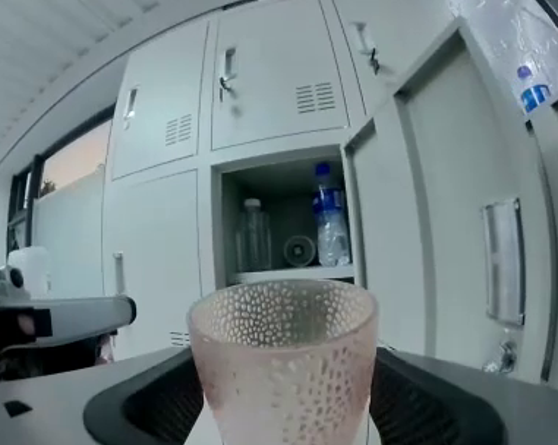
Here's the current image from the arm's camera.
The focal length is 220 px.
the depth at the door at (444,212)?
About 18.0 cm.
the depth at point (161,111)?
About 46.2 cm.
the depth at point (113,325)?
About 13.5 cm.
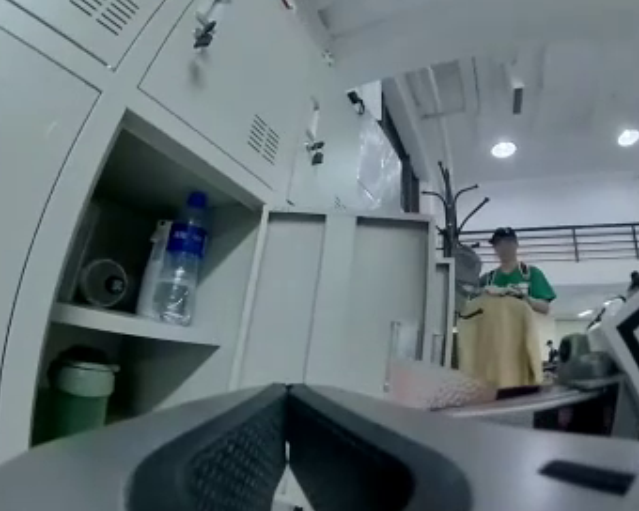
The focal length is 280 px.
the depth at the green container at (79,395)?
About 25.3 cm.
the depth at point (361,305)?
About 38.7 cm.
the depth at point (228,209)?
About 48.7 cm.
